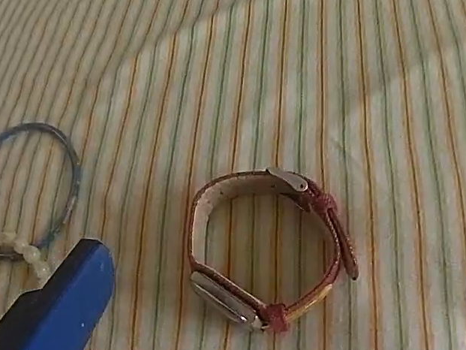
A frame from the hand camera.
breadth of the looped red watch: 58 mm.
